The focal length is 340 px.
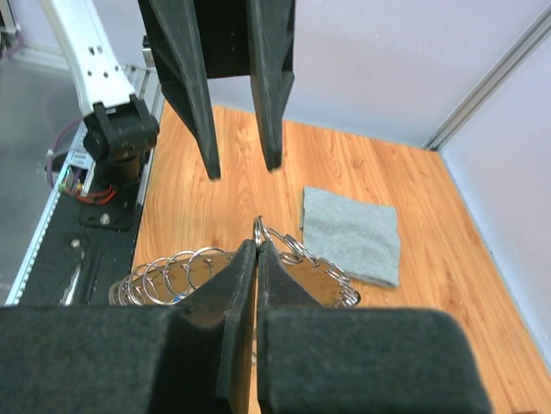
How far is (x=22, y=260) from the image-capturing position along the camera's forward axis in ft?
1.396

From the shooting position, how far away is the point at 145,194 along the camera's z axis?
1.788 feet

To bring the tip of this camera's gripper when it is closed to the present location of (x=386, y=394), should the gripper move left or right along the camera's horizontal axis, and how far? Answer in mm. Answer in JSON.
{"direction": "right", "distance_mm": 16}

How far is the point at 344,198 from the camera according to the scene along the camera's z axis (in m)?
0.641

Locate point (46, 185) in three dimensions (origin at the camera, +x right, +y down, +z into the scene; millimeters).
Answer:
(-339, -28, 496)

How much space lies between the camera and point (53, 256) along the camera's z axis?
43.8cm

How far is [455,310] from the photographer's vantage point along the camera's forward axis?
59.9cm

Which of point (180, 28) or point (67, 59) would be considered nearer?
point (180, 28)

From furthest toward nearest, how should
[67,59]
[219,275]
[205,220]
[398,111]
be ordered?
1. [398,111]
2. [205,220]
3. [67,59]
4. [219,275]

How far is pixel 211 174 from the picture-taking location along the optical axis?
136 millimetres

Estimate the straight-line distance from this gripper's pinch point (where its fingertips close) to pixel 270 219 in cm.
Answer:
44.2

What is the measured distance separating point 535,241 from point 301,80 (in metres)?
0.588

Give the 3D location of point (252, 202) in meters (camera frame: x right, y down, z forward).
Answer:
(-0.036, -0.004, 0.601)

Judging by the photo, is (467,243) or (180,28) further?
(467,243)

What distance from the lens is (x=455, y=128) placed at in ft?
2.887

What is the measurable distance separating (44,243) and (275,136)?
0.444 m

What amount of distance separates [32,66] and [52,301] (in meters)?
0.479

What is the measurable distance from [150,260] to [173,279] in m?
0.050

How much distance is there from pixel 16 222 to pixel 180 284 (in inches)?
9.33

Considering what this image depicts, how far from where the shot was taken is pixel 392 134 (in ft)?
2.992

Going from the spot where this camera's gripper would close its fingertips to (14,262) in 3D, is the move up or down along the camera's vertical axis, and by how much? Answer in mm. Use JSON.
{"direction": "down", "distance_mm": 54}

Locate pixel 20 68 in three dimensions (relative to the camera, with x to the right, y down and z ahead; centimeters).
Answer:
(-47.1, -25.3, 61.7)

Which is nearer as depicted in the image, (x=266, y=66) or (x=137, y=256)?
(x=266, y=66)

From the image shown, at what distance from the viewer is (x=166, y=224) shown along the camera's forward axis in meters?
0.522

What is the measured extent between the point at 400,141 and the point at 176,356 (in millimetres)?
993

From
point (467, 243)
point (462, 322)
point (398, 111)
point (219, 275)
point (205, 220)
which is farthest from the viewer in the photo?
point (398, 111)

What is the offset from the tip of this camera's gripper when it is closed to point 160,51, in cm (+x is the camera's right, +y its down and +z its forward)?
(-4.9, -9.5, 1.5)
